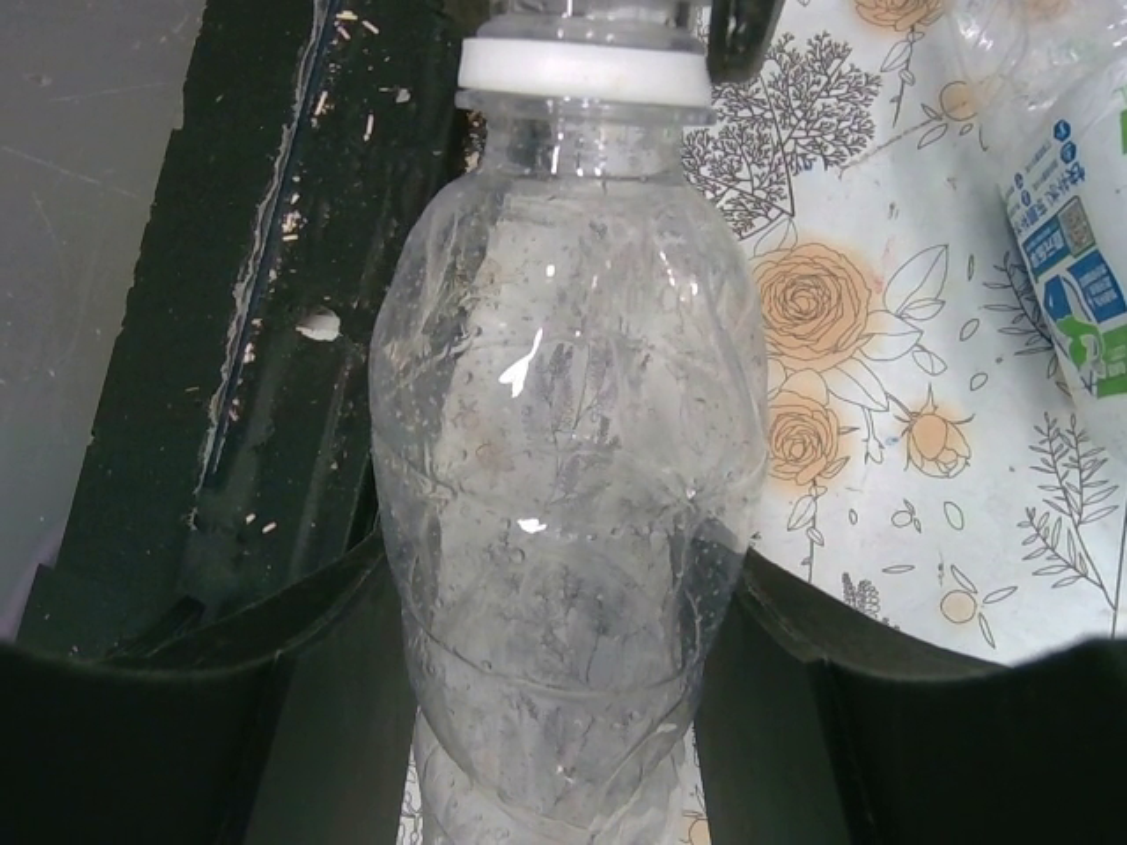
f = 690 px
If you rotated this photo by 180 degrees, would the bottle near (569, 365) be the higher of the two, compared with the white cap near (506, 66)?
Yes.
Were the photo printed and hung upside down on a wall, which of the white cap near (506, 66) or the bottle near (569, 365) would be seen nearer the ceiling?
The bottle.
